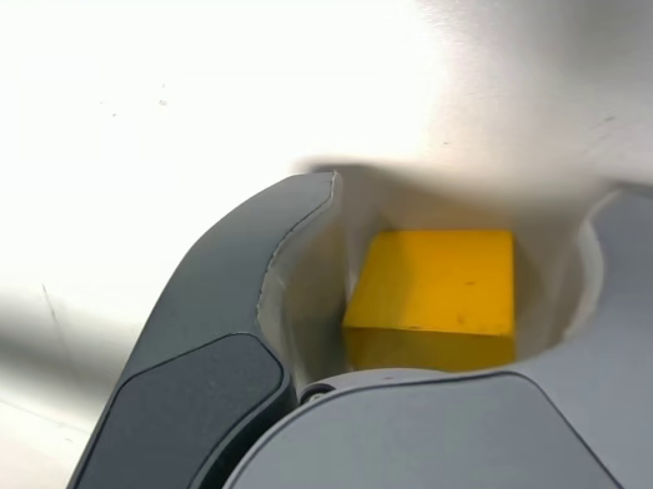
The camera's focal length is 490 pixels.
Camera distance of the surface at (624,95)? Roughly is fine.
Roughly 11 cm.
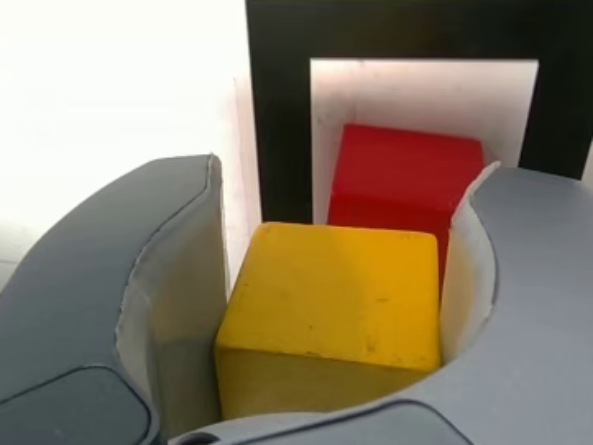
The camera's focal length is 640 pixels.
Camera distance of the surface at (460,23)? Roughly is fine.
Roughly 18 cm.
